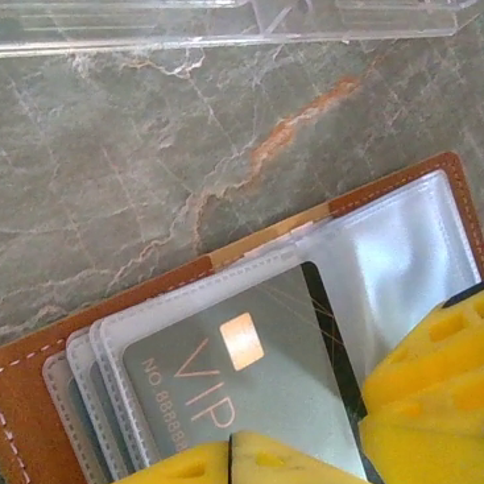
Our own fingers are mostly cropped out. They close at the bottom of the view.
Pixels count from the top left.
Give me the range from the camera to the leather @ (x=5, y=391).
Depth: 0.098 meters.

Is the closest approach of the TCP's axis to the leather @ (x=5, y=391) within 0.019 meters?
nope

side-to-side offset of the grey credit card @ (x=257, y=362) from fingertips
Roughly 0.004 meters to the right.

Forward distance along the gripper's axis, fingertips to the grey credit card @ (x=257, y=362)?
The grey credit card @ (x=257, y=362) is 0.031 meters ahead.

